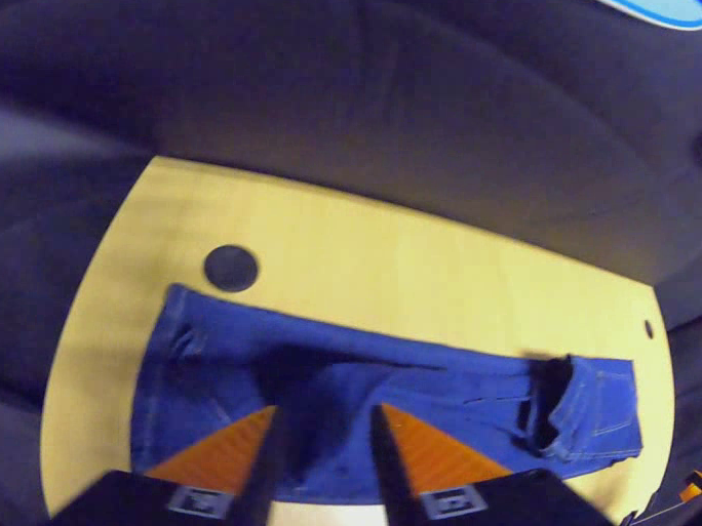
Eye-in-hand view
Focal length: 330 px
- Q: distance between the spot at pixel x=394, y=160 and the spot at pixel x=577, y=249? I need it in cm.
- 38.0 cm
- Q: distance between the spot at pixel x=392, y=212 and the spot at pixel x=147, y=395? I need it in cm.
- 35.1 cm
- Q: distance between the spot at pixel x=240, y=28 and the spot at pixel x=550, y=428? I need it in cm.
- 51.3 cm
